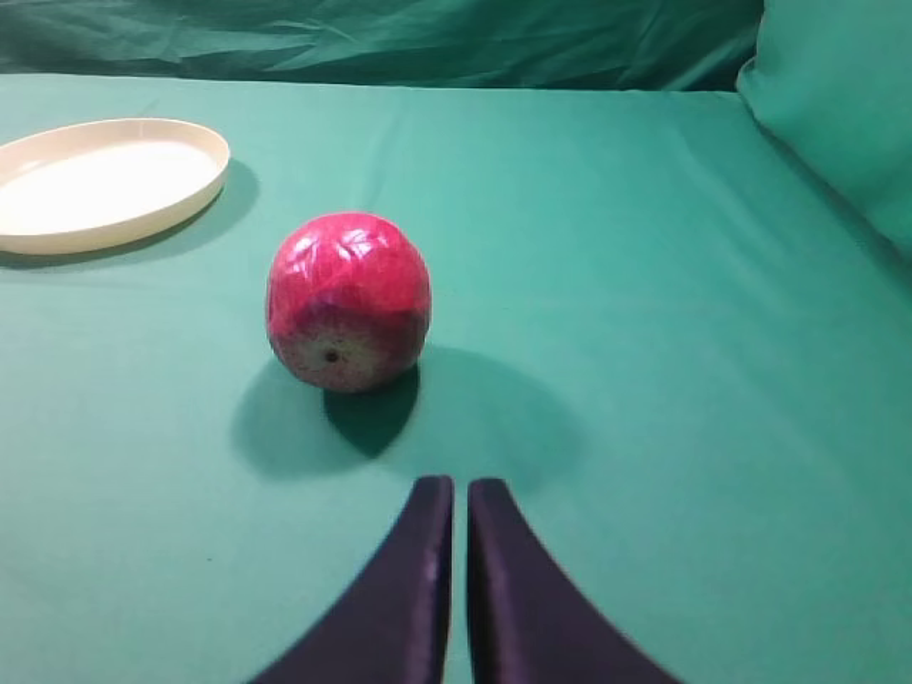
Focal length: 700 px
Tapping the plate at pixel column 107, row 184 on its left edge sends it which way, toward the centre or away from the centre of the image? Toward the centre
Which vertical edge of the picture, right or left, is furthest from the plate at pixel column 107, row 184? Right
